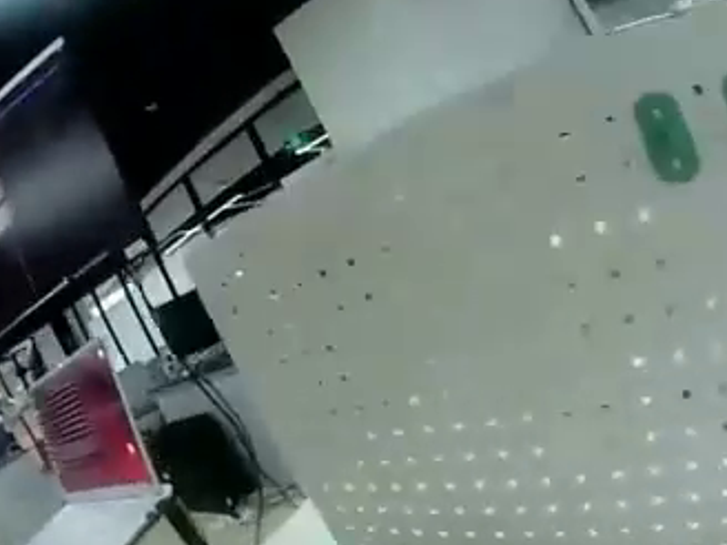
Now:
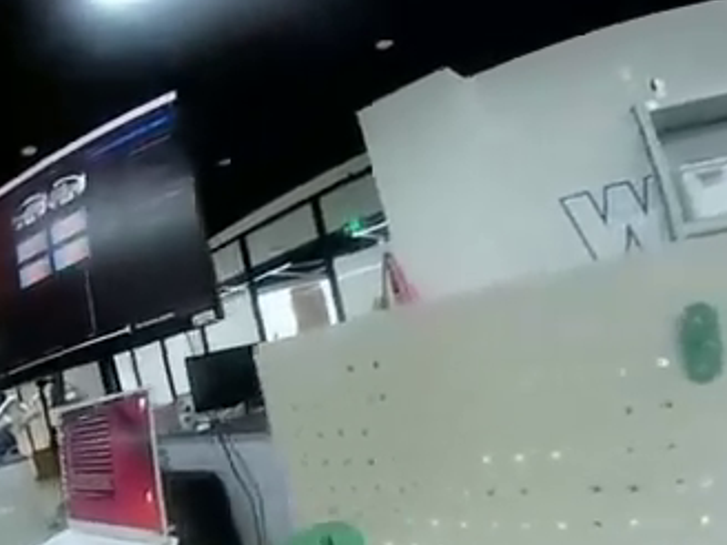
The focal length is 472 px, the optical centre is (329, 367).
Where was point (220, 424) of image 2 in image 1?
[201, 365]
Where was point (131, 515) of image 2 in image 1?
[121, 472]
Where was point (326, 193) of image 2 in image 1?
[260, 116]
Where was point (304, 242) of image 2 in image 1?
[249, 170]
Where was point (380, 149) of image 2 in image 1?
[303, 58]
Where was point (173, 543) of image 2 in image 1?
[167, 491]
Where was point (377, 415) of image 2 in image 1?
[324, 294]
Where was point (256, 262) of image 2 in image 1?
[205, 201]
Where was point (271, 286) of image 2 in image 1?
[227, 220]
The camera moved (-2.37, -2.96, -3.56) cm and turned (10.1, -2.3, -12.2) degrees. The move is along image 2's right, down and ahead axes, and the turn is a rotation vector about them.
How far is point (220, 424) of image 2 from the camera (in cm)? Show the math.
Match in image 1: (201, 365)
Lens distortion: small
Without the rotation = (201, 365) rotated by (-10.1, 2.3, 12.2) degrees = (214, 423)
Parallax in x = 214 - 220 = -6 px, too small to triangulate
Depth by eye ≈ 298.7 cm
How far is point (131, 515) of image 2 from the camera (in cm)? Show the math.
Match in image 1: (121, 472)
Lens distortion: too large to triangulate
Depth by eye ≈ 70.3 cm
